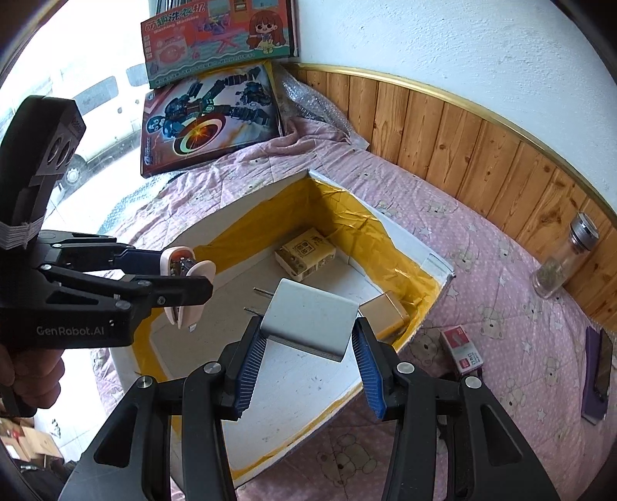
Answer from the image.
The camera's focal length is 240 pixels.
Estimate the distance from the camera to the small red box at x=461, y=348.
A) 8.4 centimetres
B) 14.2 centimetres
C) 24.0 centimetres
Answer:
C
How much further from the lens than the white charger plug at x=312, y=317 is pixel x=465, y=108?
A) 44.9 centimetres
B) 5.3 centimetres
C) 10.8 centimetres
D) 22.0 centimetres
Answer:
D
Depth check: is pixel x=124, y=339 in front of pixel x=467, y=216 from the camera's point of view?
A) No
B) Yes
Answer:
B
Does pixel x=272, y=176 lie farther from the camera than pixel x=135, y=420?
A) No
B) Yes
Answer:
B
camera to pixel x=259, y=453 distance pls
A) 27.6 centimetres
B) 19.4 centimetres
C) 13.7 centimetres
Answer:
B
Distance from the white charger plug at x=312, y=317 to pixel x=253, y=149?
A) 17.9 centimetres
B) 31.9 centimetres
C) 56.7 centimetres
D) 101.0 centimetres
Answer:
C
